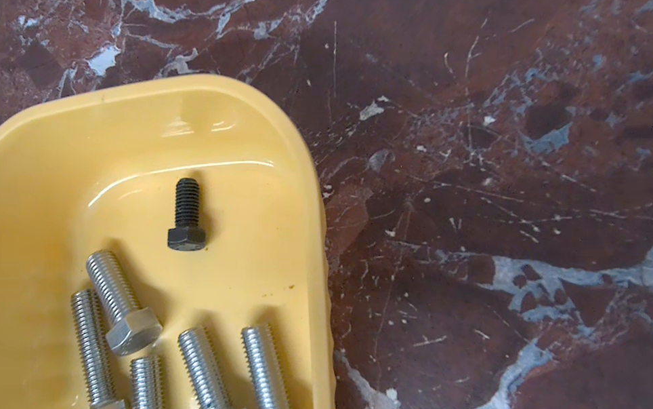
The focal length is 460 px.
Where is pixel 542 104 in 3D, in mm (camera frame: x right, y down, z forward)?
(90, -39, 204)

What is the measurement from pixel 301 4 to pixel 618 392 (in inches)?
8.28

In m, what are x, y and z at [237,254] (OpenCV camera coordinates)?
(-0.045, 0.023, 0.222)

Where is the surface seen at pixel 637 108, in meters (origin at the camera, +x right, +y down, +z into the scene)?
(0.124, -0.036, 0.197)

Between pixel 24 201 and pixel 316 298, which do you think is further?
pixel 24 201

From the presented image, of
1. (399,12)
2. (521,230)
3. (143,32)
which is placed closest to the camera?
(521,230)

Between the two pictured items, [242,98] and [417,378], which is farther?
[417,378]

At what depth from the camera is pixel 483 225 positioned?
0.670 feet

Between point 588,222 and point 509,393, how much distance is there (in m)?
0.073

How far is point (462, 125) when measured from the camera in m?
0.210

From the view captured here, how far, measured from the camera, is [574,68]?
8.00 inches

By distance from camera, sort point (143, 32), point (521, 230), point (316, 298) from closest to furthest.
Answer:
1. point (316, 298)
2. point (521, 230)
3. point (143, 32)

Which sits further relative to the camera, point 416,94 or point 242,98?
point 416,94

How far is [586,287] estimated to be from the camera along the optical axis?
7.63 inches

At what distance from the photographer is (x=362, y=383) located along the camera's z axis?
0.680ft

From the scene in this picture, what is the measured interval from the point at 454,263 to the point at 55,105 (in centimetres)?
17.9

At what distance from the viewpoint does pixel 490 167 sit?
8.11 inches

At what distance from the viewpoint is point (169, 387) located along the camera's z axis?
223 millimetres

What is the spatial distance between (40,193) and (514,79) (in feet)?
0.747

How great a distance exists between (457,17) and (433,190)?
75mm

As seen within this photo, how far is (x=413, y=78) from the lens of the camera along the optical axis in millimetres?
217

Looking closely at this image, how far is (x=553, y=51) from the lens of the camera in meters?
0.206

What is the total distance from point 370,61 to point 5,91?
0.741ft
